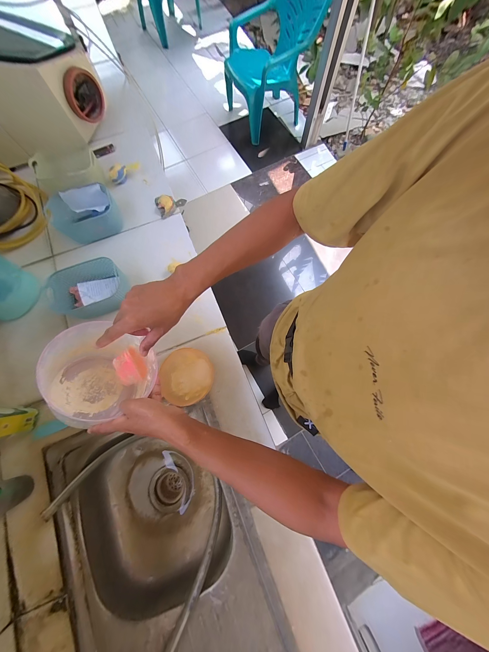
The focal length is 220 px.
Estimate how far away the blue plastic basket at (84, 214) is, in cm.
62.3
